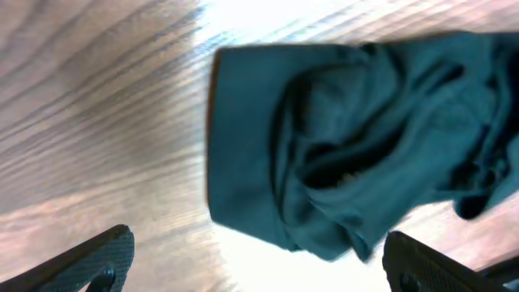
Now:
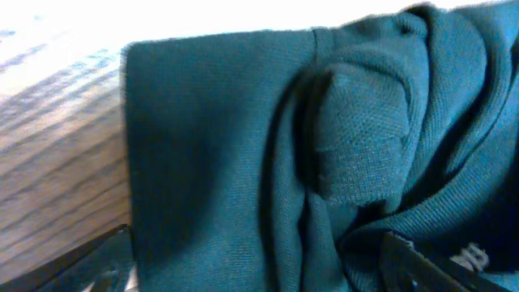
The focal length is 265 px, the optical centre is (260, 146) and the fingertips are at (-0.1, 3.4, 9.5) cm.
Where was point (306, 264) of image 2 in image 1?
[287, 164]
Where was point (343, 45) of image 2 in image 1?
[328, 63]
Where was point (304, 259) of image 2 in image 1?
[286, 162]
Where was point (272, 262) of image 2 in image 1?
[273, 161]
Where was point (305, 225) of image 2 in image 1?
[293, 146]
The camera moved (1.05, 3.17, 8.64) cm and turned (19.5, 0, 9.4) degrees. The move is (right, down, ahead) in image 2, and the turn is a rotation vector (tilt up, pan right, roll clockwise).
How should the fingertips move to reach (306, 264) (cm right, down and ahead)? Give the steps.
Same point in image 1: (287, 164)
Lens distortion: small
Corrected for the turn = (287, 164) rotated by (-19.5, 0, -9.4) degrees = (300, 255)
Parallax in y = 255 - 264 = -9 px, too small to triangulate
Depth by eye ≈ 9.4 cm
Right of the camera = (x - centre x) × depth / focal length = (306 - 260) × 9.4 / 265 = 1.6 cm
Down from the camera = (y - centre y) × depth / focal length = (264 - 146) × 9.4 / 265 = 4.2 cm
From the fingertips = (right, down, depth) - fingertips = (1.6, 4.2, 9.4) - (-0.1, 3.4, 9.5) = (1.7, 0.8, -0.1) cm
Would the fingertips close on that exact spot? yes
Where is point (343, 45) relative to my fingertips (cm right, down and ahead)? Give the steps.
Same point in image 1: (328, 63)
Lens distortion: small
Corrected for the turn = (328, 63) rotated by (-19.5, 0, -9.4) degrees = (318, 146)
Parallax in y = 146 - 45 = 101 px
Pixels from centre = 146 - 146 = 0 px
Depth = (focal length × move down - pixels from centre × move ahead) / parallax = (265 × 3.17 - 0 × 8.64) / 101 = (840.05 - 0) / 101 = 840.05 / 101 = 8.3 cm
Right of the camera = (x - centre x) × depth / focal length = (343 - 260) × 8.3 / 265 = 2.6 cm
Down from the camera = (y - centre y) × depth / focal length = (45 - 146) × 8.3 / 265 = -3.2 cm
From the fingertips = (right, down, depth) - fingertips = (2.6, -3.2, 8.3) - (-0.1, 3.4, 9.5) = (2.7, -6.6, -1.2) cm
Would the fingertips close on that exact spot? no
